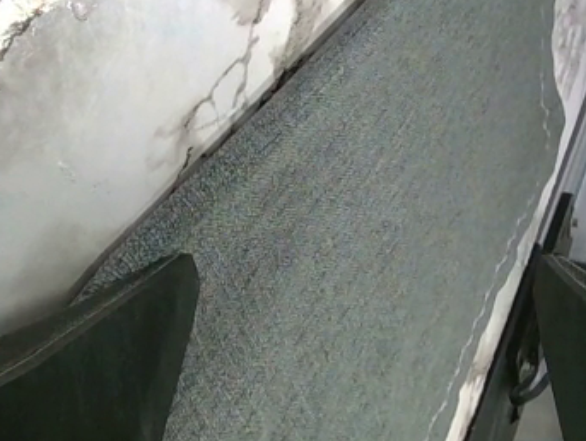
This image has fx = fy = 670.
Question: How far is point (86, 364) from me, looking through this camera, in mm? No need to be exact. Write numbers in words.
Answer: One hundred eleven millimetres.

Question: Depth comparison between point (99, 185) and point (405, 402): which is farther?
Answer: Point (405, 402).

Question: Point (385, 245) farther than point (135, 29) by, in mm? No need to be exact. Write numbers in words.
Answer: One hundred twenty millimetres.

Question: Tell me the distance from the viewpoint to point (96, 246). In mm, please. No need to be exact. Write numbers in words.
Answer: One hundred thirty-seven millimetres.

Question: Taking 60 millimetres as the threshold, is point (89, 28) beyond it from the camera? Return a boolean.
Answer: True

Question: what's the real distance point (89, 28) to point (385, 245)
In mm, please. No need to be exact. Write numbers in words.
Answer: One hundred fifty-five millimetres.

